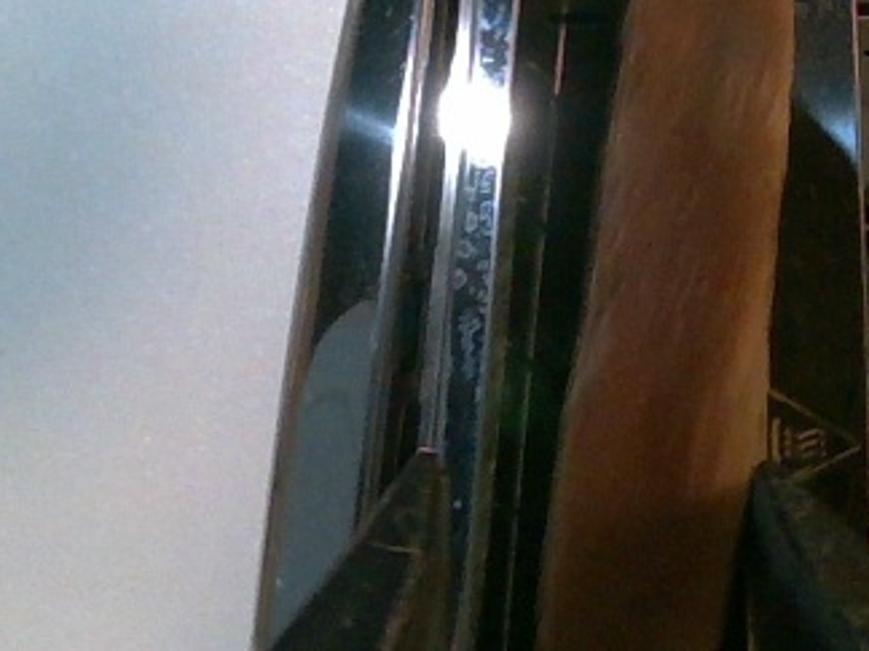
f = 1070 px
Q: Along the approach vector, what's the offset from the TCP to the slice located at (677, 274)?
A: 2.6 centimeters ahead.
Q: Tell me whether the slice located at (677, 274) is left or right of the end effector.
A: Looks like right.
